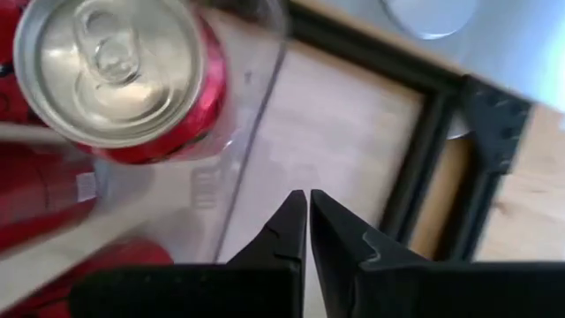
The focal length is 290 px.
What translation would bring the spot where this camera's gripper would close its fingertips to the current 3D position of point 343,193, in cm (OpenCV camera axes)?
(4.1, 1.2, 13.2)

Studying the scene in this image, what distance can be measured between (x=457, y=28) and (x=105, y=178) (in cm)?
31.9

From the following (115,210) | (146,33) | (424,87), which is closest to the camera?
(146,33)

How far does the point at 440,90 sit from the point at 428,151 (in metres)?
0.05

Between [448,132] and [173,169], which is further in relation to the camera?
[448,132]

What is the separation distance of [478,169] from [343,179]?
123mm

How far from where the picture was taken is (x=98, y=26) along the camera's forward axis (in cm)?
9.3

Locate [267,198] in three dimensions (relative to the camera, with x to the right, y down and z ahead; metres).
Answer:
(-0.011, 0.032, 0.231)

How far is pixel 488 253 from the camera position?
0.831 ft

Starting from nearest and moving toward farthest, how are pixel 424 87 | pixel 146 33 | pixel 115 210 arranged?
1. pixel 146 33
2. pixel 115 210
3. pixel 424 87

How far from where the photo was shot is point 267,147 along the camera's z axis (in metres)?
0.23

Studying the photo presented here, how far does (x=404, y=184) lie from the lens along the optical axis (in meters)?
0.24

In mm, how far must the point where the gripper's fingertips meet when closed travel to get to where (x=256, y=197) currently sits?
125

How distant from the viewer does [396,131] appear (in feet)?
0.82

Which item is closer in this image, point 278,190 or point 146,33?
point 146,33

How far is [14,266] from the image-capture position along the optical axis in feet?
0.68

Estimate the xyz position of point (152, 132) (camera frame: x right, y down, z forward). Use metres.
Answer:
(-0.045, -0.009, 0.098)

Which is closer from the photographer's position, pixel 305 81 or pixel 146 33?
pixel 146 33

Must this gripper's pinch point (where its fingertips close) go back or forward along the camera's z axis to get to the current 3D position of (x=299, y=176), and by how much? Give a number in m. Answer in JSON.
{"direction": "forward", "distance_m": 0.125}

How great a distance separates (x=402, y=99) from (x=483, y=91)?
7.1cm

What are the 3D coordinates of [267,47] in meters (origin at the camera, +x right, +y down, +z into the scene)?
(-0.012, -0.089, 0.230)

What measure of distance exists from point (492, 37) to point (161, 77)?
0.29 metres

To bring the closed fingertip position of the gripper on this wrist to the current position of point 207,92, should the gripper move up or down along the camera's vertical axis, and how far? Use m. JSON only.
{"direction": "up", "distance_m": 0.043}

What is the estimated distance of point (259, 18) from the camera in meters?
0.23

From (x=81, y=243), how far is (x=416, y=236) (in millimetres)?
266

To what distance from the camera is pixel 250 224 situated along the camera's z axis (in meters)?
0.23

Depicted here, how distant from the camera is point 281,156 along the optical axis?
9.13 inches
